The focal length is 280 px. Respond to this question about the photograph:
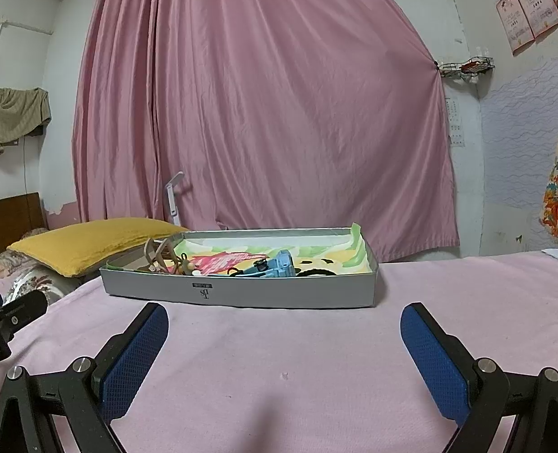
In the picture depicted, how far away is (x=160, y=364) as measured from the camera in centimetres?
19.0

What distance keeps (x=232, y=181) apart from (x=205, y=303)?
1235 mm

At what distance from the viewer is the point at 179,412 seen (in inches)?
5.58

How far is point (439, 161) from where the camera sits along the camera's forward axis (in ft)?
4.010

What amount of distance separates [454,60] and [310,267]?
4.959ft

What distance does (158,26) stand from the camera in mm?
1298

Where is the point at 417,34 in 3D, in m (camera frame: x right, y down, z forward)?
(0.738, -1.036, 1.086)

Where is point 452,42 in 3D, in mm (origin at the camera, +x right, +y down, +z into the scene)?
(973, -1037, 1071)

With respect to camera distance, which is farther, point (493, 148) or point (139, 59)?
point (139, 59)

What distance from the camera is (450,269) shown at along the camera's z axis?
13.06 inches

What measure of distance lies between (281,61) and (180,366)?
4.686 ft

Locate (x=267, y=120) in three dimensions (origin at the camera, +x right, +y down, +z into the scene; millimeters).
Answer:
(-61, -550, 1363)

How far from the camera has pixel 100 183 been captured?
5.474 feet

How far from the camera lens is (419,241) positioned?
1.324 metres

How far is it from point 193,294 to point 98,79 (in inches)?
79.59

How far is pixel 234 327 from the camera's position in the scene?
0.823 ft

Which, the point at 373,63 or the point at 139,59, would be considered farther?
the point at 139,59

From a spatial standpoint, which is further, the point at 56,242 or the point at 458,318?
the point at 56,242

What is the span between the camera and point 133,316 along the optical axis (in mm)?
269

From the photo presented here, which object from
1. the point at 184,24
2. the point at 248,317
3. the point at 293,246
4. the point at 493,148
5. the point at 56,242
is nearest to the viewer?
the point at 248,317

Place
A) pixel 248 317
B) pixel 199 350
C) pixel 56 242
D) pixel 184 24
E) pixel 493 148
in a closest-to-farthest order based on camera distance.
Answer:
pixel 199 350
pixel 248 317
pixel 56 242
pixel 493 148
pixel 184 24

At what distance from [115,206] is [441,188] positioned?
2.032 metres

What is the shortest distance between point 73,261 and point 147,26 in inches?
65.12
